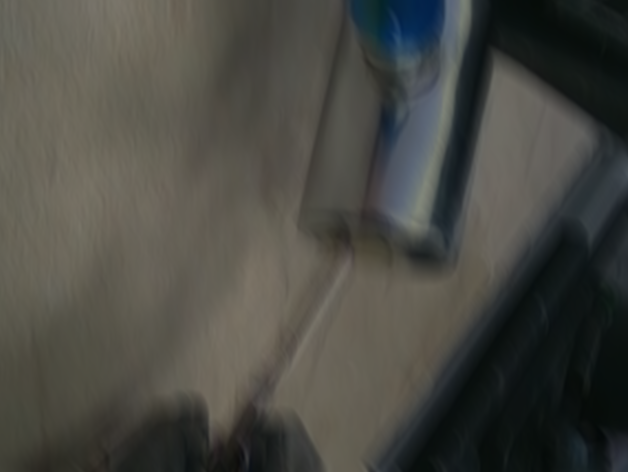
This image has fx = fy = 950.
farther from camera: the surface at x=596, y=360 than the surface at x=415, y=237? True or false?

True.

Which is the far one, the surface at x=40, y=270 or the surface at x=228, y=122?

The surface at x=228, y=122.

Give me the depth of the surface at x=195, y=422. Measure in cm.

13.7 centimetres.

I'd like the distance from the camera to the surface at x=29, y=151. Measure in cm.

12.5 centimetres.

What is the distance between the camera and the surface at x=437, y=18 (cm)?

12.6 centimetres.

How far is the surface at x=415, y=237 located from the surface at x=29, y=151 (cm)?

5.5 centimetres.

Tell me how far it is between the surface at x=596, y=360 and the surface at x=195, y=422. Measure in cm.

29.2 centimetres.

